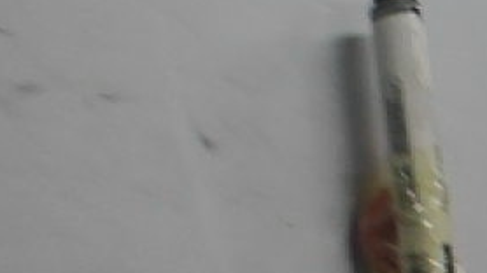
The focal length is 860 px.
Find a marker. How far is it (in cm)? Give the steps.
Pixel: (419, 191)
Endpoints: (396, 225), (449, 219)
Apparent span = sqrt((449 - 396)^2 + (225 - 219)^2) = 53 px
Physical span: about 1.6 cm
Depth = focal length * physical span / apparent span = 860 * 1.6 / 53 = 26.0 cm
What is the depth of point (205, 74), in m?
0.26
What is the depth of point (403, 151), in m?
0.25
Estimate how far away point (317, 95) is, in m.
0.27
